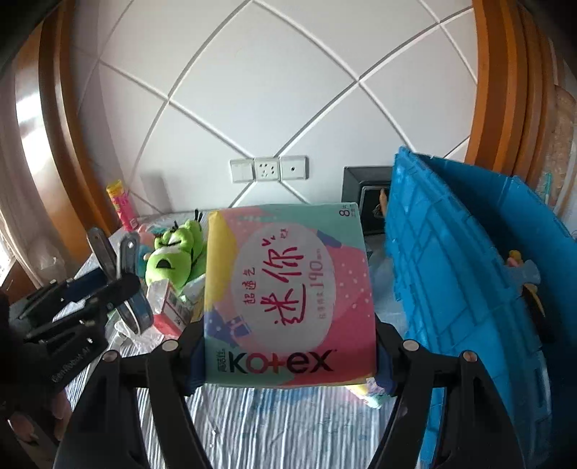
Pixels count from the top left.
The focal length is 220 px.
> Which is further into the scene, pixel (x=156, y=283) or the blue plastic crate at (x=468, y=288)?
Pixel (x=156, y=283)
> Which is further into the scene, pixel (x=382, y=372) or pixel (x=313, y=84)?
Pixel (x=313, y=84)
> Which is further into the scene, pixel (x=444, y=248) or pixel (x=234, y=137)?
Pixel (x=234, y=137)
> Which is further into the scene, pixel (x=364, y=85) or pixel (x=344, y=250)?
Pixel (x=364, y=85)
